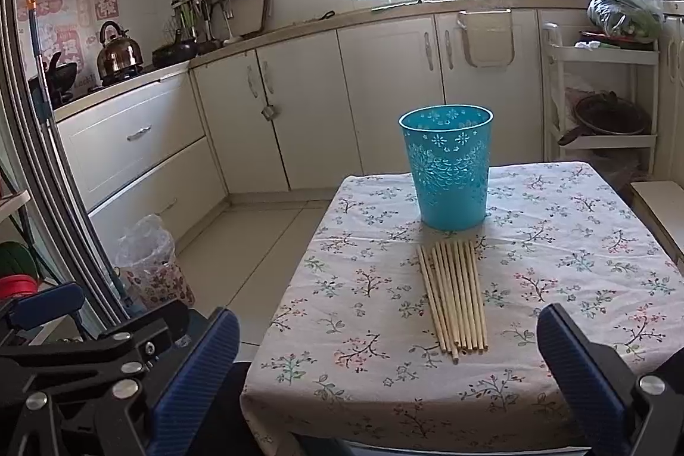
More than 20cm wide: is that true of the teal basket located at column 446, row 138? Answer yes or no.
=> No
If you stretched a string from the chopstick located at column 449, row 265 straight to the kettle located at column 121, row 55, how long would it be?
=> 170.4cm
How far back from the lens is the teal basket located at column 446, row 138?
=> 45.6cm
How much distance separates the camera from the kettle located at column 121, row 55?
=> 124.1cm
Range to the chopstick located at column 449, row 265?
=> 46.1cm
